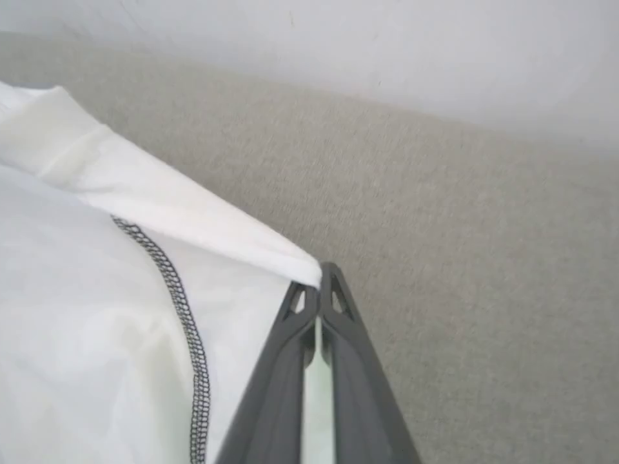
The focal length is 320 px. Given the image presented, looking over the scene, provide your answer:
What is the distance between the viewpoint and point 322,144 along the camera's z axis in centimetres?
31.7

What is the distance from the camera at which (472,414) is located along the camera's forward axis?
20.1 cm

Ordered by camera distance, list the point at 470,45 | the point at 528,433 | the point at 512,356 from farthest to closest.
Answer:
the point at 470,45
the point at 512,356
the point at 528,433

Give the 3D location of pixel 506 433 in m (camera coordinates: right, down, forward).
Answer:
(0.127, 0.131, 0.196)

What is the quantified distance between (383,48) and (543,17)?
17.1 centimetres

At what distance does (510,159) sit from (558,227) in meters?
0.086

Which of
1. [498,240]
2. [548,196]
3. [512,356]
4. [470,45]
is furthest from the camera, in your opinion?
[470,45]

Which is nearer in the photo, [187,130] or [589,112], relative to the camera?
[187,130]

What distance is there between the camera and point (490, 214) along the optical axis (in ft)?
0.918

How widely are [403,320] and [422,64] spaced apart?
333 millimetres

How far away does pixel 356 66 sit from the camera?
0.424 metres

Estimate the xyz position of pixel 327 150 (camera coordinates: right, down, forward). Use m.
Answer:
(0.018, -0.080, 0.312)

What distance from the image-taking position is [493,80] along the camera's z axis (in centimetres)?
39.0

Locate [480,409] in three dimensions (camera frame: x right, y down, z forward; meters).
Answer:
(0.113, 0.118, 0.203)

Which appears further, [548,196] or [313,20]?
[313,20]

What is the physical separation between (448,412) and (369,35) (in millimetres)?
402

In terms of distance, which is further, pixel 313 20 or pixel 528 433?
pixel 313 20

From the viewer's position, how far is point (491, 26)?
336mm

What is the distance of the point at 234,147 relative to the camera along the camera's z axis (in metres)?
0.309

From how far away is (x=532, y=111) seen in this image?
0.412 metres

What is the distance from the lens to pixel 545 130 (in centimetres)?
43.2

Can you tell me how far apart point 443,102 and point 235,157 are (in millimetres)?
312

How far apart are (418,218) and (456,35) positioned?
0.793ft
